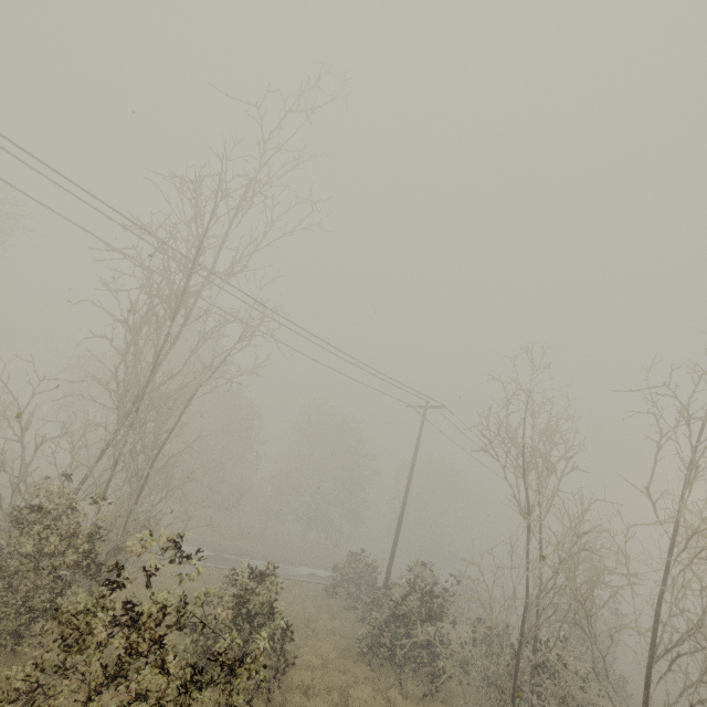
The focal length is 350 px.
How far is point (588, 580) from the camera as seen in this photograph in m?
8.24

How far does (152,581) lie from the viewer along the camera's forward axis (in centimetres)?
1383

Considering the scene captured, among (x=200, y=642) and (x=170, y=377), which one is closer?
(x=200, y=642)

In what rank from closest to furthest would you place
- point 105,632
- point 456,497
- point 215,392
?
point 105,632 → point 215,392 → point 456,497

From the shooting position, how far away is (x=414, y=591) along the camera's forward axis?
13.9 meters

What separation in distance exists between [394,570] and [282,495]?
57.1ft

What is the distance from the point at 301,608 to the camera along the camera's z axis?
17.1 m

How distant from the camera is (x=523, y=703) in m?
13.5

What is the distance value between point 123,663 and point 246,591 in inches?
239

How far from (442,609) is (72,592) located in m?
12.3

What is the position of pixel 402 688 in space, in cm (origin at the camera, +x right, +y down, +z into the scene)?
(160, 1090, 1149)

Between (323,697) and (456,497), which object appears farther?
(456,497)

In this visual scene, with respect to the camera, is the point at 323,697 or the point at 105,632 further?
the point at 323,697

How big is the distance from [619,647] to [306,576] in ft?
113

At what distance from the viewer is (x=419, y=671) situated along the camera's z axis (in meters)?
13.1

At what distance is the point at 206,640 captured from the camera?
8.73 metres

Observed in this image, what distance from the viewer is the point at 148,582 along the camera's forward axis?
467 centimetres

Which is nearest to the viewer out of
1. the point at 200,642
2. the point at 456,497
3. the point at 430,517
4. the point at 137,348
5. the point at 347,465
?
the point at 200,642

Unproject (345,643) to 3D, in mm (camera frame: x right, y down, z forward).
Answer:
(-340, 11914, 14523)
